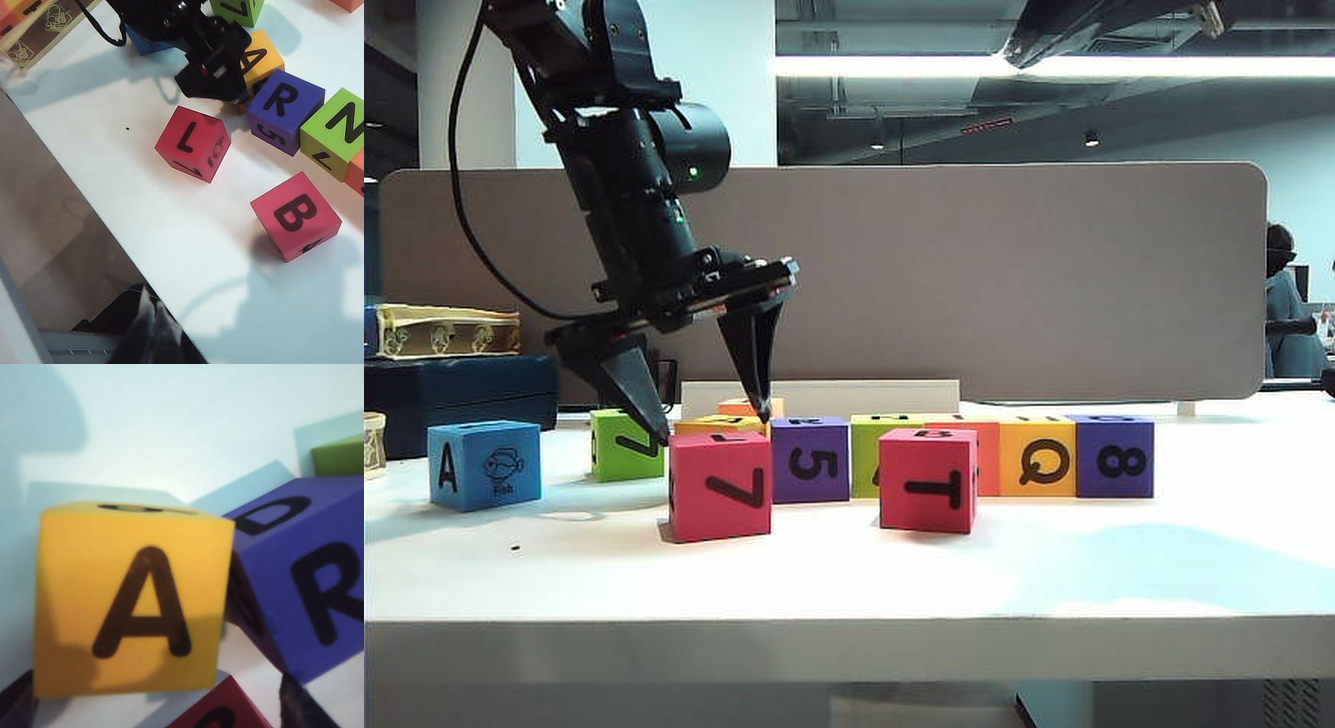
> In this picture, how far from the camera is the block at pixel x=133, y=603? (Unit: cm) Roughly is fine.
The depth is 9 centimeters.
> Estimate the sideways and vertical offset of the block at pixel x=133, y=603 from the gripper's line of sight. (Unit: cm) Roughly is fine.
Roughly 1 centimeter left and 2 centimeters up.
